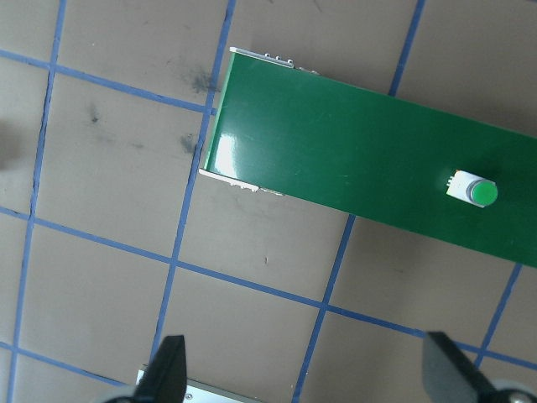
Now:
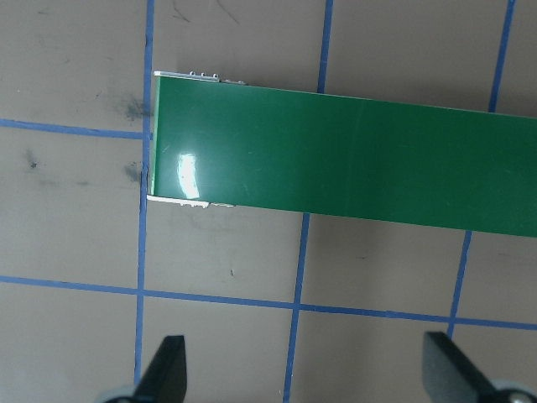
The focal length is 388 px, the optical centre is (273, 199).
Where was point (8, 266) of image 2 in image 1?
[54, 213]
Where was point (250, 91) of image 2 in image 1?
[322, 83]
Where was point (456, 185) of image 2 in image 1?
[517, 216]
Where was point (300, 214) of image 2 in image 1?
[346, 215]
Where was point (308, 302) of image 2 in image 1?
[336, 304]
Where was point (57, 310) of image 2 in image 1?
[92, 263]
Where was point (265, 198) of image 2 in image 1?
[316, 193]
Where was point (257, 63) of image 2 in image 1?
[331, 55]
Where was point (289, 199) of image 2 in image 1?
[340, 198]
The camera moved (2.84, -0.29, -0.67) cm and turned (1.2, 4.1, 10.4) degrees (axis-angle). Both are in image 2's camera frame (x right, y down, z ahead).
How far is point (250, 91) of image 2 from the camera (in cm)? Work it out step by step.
Match in image 1: (322, 83)
Lens distortion: small
Without the rotation = (322, 83) rotated by (-1.2, -4.1, -10.4) degrees = (273, 88)
Parallax in x = 273 − 250 = 23 px
Pixels from centre = 273 − 273 = 0 px
Depth = (focal length × move right − pixels from centre × move ahead) ÷ parallax = (388 × 2.84 − 0 × (-0.67)) ÷ 23 = (1101.92 − 0) ÷ 23 = 1101.92 ÷ 23 = 47.9 cm
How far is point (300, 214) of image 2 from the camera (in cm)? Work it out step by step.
Match in image 1: (346, 215)
Lens distortion: small
Without the rotation = (346, 215) rotated by (-1.2, -4.1, -10.4) degrees = (320, 212)
Parallax in x = 320 − 300 = 20 px
Pixels from centre = 320 − 273 = 47 px
Depth = (focal length × move right − pixels from centre × move ahead) ÷ parallax = (388 × 2.84 − 47 × (-0.67)) ÷ 20 = (1101.92 − (-31.49)) ÷ 20 = 1133.41 ÷ 20 = 56.7 cm
